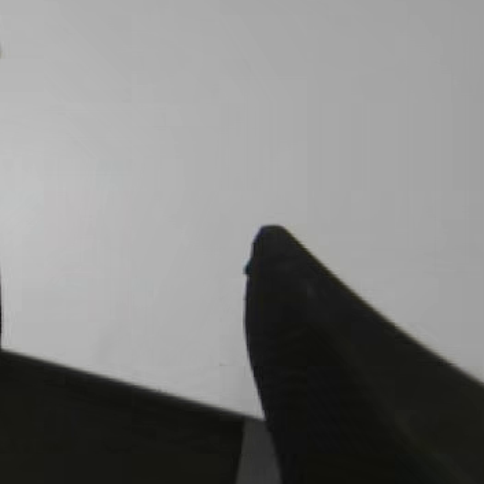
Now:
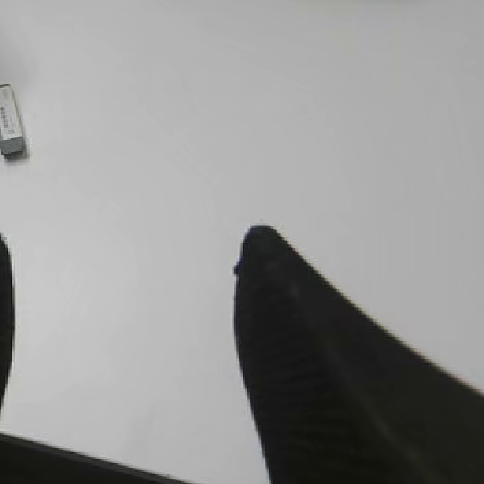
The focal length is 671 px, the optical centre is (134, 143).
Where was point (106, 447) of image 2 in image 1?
[77, 355]
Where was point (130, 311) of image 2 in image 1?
[105, 222]
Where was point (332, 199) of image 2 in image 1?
[318, 109]
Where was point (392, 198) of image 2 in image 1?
[380, 109]
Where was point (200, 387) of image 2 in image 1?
[174, 298]
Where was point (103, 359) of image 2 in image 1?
[76, 269]
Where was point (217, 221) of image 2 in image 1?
[197, 130]
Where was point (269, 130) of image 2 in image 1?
[257, 33]
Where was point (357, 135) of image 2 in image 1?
[348, 40]
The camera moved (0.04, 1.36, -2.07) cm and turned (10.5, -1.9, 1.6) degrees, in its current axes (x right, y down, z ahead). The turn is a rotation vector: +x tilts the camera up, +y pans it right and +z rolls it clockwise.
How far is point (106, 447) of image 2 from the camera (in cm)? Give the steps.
Same point in image 1: (77, 355)
Lens distortion: small
Corrected for the turn = (77, 355) rotated by (-10.5, 1.9, -1.6) degrees = (104, 501)
Disparity in y = 501 - 447 = 54 px
Pixels from centre = 501 - 143 = 358 px
Depth = (focal length · move down - pixels from centre · move ahead) / disparity = (671 · 1.36 - 358 · (-2.07)) / 54 = (912.56 - (-741.06)) / 54 = 1653.62 / 54 = 30.6 cm
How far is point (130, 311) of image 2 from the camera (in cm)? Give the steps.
Same point in image 1: (105, 222)
Lens distortion: small
Corrected for the turn = (105, 222) rotated by (-10.5, 1.9, -1.6) degrees = (131, 351)
Disparity in y = 351 - 311 = 40 px
Pixels from centre = 351 - 143 = 208 px
Depth = (focal length · move down - pixels from centre · move ahead) / disparity = (671 · 1.36 - 208 · (-2.07)) / 40 = (912.56 - (-430.56)) / 40 = 1343.12 / 40 = 33.6 cm
